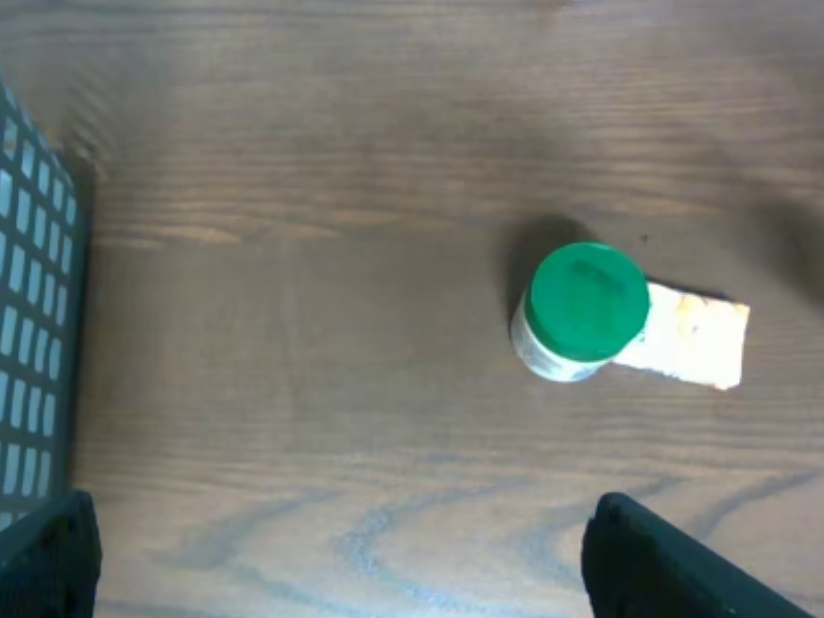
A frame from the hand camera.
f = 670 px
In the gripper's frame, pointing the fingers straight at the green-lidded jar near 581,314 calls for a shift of 0.135 m right and 0.100 m down.
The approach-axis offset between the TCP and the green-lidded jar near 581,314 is 0.255 m.
